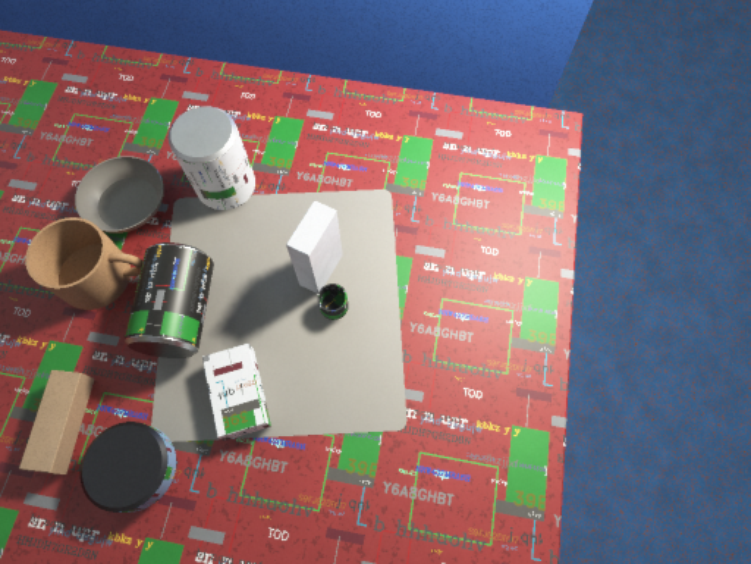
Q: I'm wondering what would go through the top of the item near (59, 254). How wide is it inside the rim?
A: about 7.8 cm
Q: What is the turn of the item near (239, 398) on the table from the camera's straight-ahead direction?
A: about 17 degrees
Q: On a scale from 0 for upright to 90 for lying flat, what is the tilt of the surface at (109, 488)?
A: about 90 degrees
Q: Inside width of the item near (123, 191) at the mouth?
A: about 10.1 cm
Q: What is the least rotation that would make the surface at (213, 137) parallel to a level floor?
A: about 0 degrees
